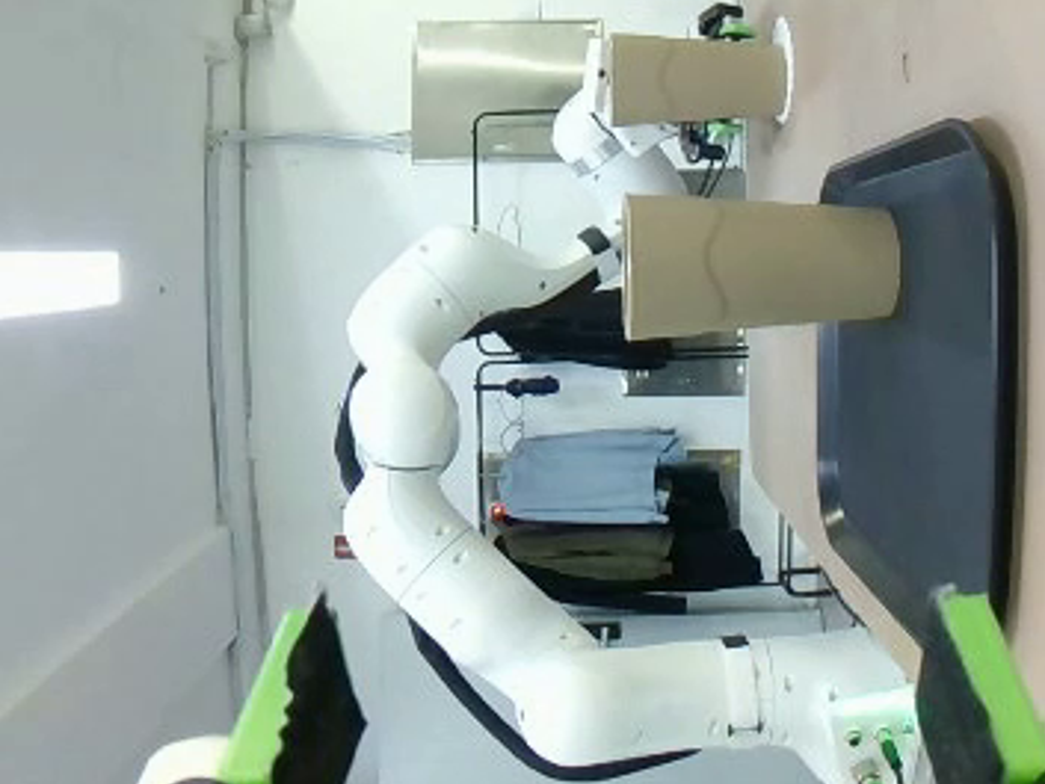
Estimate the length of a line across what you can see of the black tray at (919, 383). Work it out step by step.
Actual span ≈ 26.0 cm
Opposite edges: (917, 134), (917, 631)
Span in the image = 631 − 134 = 497 px
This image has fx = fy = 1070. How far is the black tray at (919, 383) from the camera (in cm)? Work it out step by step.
Depth = focal length × actual span / span in the image = 1070 × 26.0 / 497 = 56.0 cm
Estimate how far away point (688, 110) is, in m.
0.925
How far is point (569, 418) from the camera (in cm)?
429.7
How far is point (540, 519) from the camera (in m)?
3.967
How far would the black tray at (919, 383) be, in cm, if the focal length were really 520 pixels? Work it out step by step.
Depth = focal length × actual span / span in the image = 520 × 26.0 / 497 = 27.2 cm
